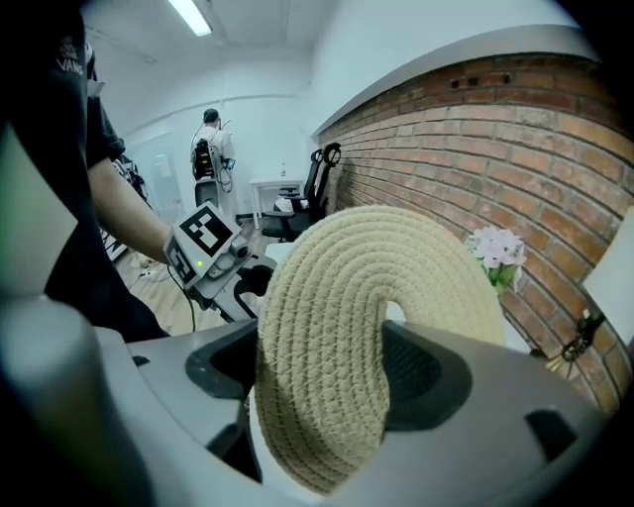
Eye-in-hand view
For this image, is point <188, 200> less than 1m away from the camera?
No
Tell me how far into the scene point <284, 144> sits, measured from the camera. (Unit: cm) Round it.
Approx. 205cm
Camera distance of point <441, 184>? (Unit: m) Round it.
Approx. 0.43m
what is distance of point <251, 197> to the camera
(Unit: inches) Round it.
Approx. 90in
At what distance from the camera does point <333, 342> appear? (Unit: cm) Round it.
Approx. 8cm
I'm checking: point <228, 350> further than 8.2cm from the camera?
No
